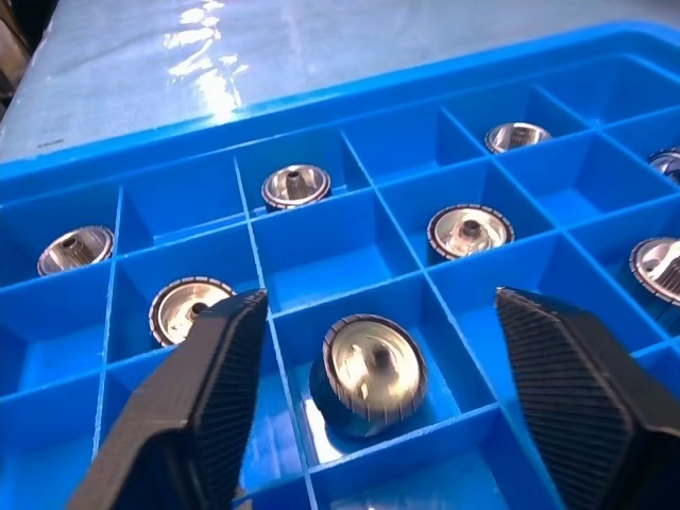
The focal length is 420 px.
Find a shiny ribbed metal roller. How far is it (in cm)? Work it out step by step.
Position in the image: (369, 374)
Opposite edges: (339, 320), (391, 424)
Span in pixels = sqrt((391 - 339)**2 + (424 - 320)**2) = 116 px
Real span ~ 3.7 cm
Distance from the camera = focal length * real span / span in pixels = 420 * 3.7 / 116 = 13.4 cm
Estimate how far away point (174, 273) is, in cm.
17.6
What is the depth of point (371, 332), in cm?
14.4
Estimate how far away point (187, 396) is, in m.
0.06
